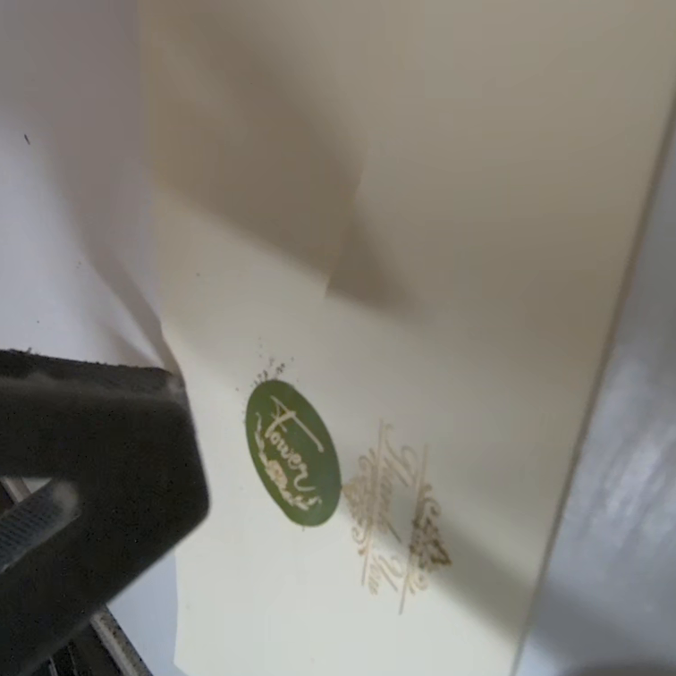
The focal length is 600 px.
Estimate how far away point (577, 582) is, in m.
0.09
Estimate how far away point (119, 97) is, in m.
0.14
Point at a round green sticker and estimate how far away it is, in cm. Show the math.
Location: (295, 460)
Edges: (261, 383), (324, 521)
Apparent span = sqrt((324 - 261)^2 + (521 - 383)^2) = 152 px
True span ≈ 3.1 cm
Depth = focal length * true span / apparent span = 600 * 3.1 / 152 = 12.2 cm
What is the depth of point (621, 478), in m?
0.08
